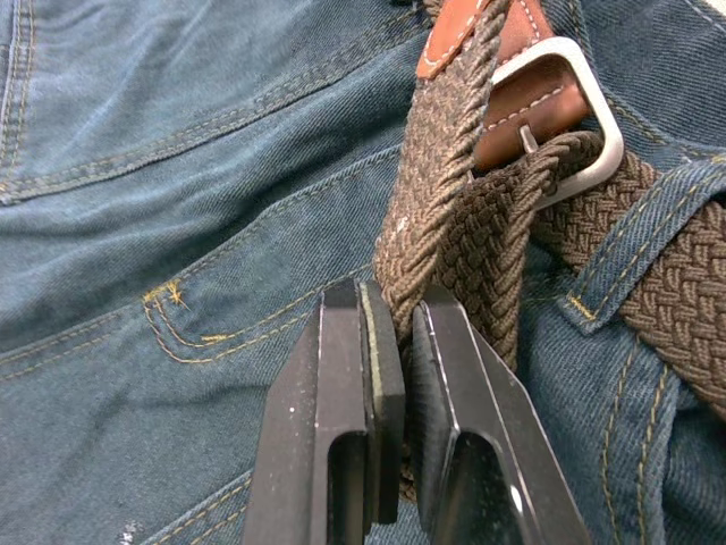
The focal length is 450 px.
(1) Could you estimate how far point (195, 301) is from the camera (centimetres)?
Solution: 15 cm.
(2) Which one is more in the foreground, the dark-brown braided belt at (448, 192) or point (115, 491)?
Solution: The dark-brown braided belt at (448, 192).
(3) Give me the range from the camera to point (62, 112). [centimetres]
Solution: 21 cm.
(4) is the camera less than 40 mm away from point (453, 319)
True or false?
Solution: False.
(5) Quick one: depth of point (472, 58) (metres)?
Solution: 0.08 m.
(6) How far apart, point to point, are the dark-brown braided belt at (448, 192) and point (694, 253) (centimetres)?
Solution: 6 cm.
